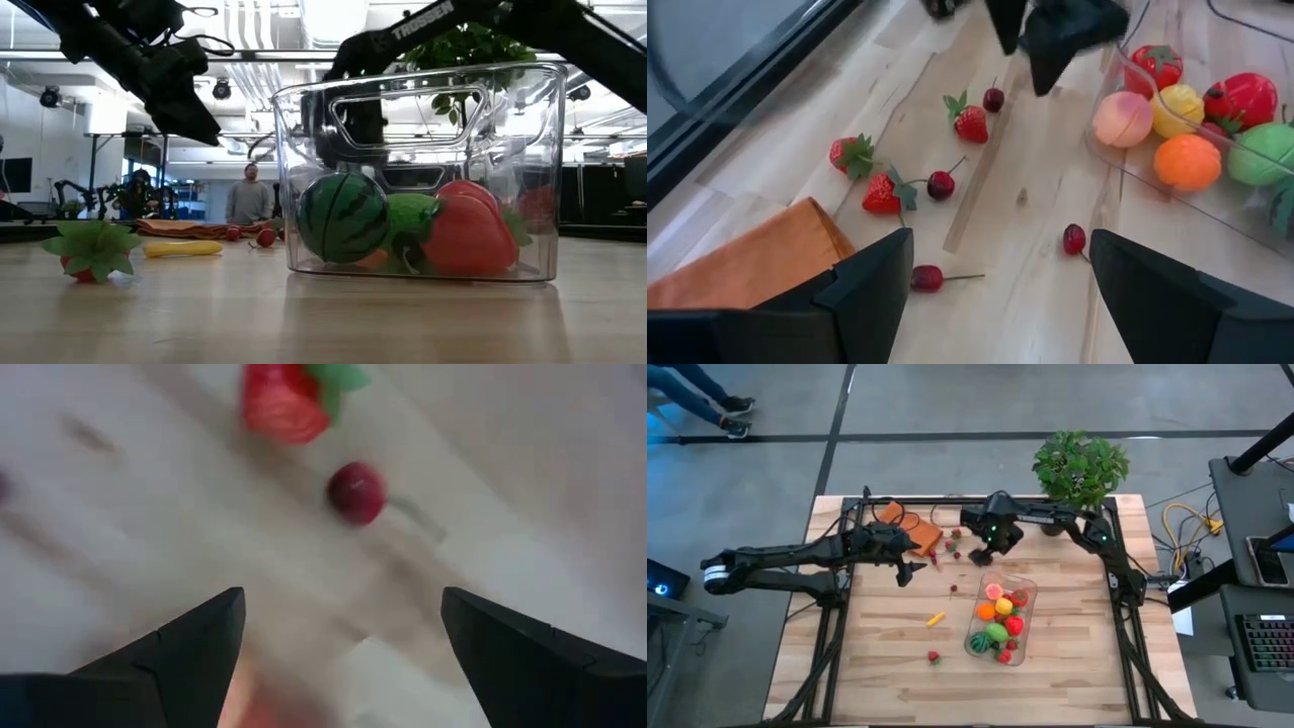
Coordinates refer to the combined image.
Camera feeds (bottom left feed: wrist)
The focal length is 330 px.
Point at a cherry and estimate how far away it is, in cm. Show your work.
Pixel: (356, 493)
Edges: (336, 471), (379, 514)
Span in the image = sqrt((379 - 336)^2 + (514 - 471)^2) = 61 px
Actual span: about 2.3 cm
Depth = focal length * actual span / span in the image = 330 * 2.3 / 61 = 12.4 cm
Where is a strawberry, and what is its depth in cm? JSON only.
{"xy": [288, 400], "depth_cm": 10.0}
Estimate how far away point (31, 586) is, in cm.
18.0
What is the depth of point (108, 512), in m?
0.153
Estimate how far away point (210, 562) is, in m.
0.161
